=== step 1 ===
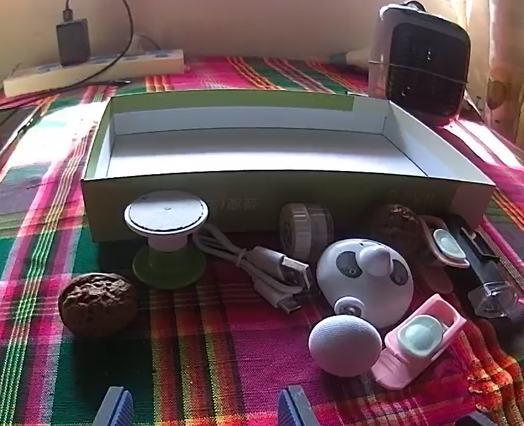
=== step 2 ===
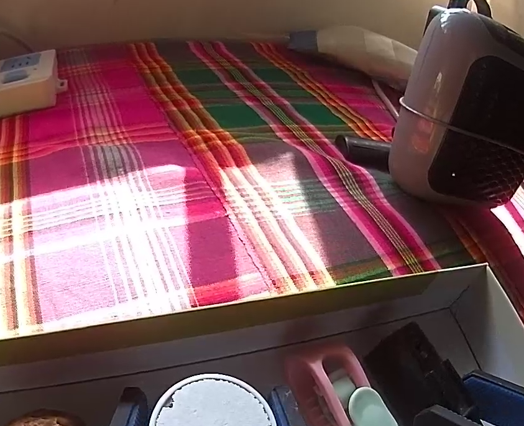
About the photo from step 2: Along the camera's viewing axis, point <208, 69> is 343mm out.
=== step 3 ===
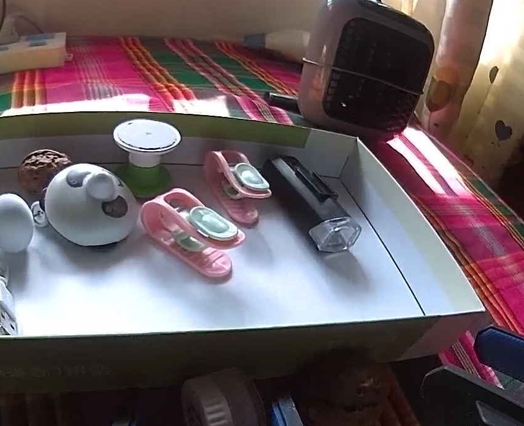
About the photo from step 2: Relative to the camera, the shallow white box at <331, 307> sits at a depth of 132mm.
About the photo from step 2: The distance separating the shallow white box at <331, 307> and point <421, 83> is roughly 152mm.
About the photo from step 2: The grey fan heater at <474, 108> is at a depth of 194mm.
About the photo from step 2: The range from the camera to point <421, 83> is 205mm.
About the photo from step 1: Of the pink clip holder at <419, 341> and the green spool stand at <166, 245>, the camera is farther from the green spool stand.
